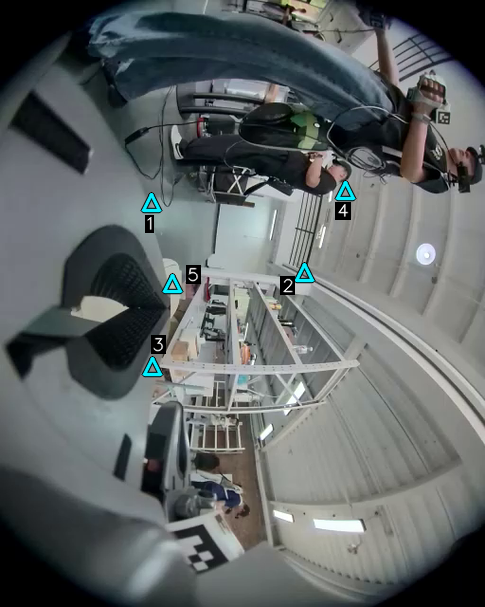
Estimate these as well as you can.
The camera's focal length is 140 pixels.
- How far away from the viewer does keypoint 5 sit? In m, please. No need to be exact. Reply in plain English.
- Seen from the camera, keypoint 5 lies at a depth of 0.6 m.
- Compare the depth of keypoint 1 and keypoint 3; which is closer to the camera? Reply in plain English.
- Of keypoint 1 and keypoint 3, the camera is closer to keypoint 3.
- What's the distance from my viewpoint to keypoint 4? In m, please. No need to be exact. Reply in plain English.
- The depth of keypoint 4 is 4.4 m.
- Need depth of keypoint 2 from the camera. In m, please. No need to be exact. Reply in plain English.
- In camera coordinates, keypoint 2 has a depth of 3.4 m.
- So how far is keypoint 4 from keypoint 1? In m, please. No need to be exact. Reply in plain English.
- Keypoint 1 lies at a distance from keypoint 4 of about 7.6 m.
